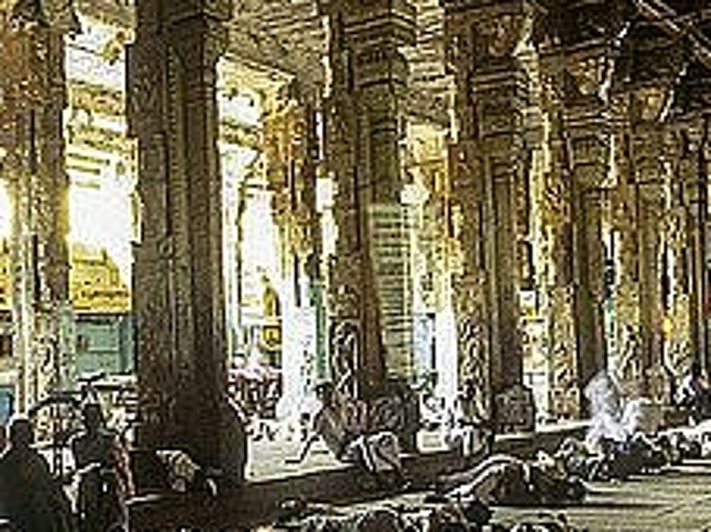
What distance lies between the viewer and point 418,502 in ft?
33.6

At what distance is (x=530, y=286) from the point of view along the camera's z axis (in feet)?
79.3

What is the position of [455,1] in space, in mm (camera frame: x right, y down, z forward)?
(1171, -3260, 14805)

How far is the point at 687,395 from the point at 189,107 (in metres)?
13.5

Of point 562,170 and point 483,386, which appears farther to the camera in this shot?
point 562,170

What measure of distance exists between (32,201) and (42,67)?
1.99 meters

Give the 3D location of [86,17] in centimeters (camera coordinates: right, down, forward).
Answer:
(-421, -388, 1755)

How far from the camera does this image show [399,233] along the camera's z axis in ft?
38.6

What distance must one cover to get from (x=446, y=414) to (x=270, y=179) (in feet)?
27.4

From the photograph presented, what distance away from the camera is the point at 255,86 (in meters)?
23.1

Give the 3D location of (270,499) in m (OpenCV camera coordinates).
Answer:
(-0.72, 1.98, 9.53)

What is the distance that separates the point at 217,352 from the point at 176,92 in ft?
7.20

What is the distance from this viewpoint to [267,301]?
29.8m

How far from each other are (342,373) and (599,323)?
7.07m

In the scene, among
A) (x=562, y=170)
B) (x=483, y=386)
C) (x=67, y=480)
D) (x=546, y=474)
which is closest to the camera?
(x=67, y=480)

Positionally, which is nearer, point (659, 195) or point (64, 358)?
point (64, 358)

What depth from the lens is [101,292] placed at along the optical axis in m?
26.0

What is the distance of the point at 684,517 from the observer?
9563 millimetres

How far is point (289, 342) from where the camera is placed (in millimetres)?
20453

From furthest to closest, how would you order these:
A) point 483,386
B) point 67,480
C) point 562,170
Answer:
point 562,170, point 483,386, point 67,480

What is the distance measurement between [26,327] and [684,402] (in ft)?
36.9

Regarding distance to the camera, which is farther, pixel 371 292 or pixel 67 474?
pixel 371 292

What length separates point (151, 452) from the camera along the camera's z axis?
8909 mm
